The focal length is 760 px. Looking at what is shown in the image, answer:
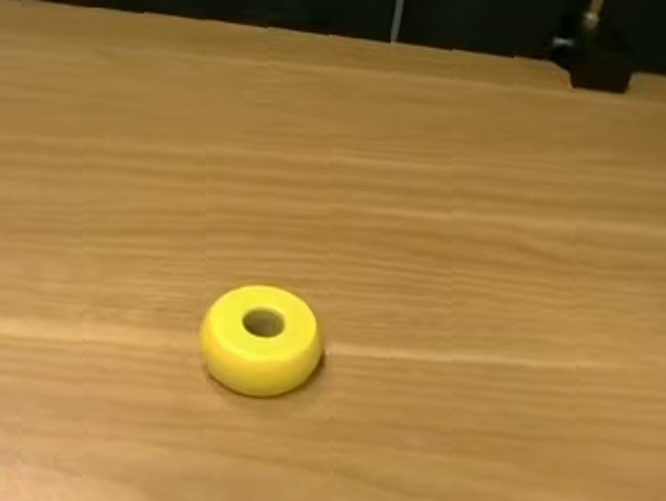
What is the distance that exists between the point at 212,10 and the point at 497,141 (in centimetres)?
30.1

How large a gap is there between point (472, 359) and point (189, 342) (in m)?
0.120

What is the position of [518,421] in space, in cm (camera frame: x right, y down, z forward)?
(7.4, 6.8, 30.2)

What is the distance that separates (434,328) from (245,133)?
0.606ft

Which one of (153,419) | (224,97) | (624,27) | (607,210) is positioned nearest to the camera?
(153,419)

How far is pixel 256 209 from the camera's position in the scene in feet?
1.288

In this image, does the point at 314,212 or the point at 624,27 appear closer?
the point at 314,212

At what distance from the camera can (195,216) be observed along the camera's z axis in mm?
380

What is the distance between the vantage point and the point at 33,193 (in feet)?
1.232

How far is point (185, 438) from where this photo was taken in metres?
0.273

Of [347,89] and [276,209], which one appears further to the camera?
[347,89]

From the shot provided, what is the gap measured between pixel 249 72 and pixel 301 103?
54 millimetres

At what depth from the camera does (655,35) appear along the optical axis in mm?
716

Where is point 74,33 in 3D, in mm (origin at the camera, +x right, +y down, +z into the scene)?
(-186, -156, 535)

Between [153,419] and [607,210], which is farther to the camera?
[607,210]

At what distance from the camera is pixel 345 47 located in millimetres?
584

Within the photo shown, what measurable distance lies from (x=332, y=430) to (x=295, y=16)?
1.524 ft

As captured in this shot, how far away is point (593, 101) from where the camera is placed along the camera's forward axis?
0.569m

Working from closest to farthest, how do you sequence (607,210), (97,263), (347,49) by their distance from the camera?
1. (97,263)
2. (607,210)
3. (347,49)

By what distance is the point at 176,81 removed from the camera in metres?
0.496

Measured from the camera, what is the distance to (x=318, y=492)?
263mm

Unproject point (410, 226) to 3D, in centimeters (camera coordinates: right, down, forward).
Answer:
(4.1, -1.3, 40.1)

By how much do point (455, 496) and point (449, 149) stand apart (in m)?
0.257
